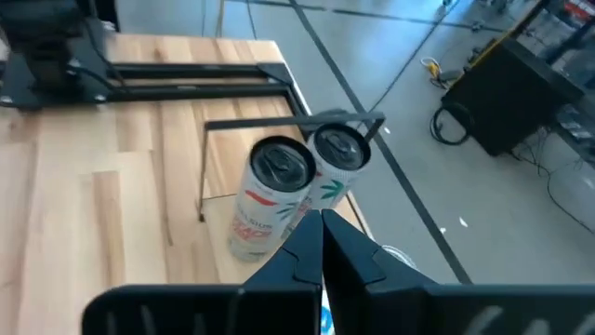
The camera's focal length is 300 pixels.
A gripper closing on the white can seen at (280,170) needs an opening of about 5 cm.
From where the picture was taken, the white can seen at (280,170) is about 23 cm away.
